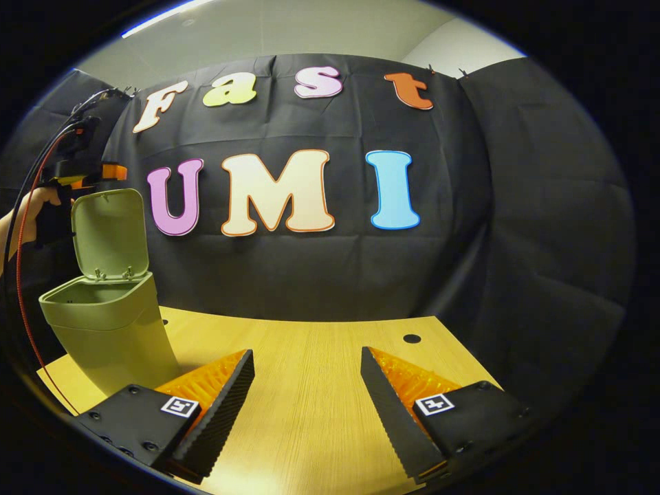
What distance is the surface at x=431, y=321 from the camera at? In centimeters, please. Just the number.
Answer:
68.1
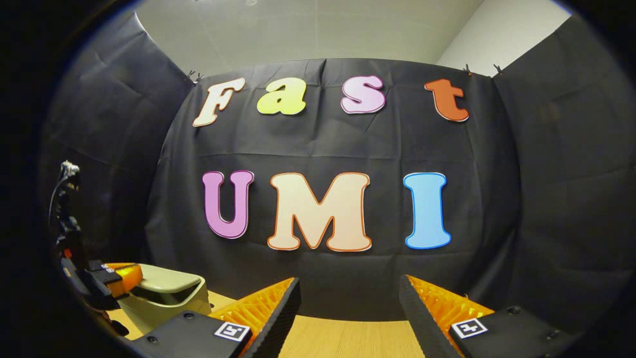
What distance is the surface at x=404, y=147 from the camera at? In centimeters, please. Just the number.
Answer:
68.9
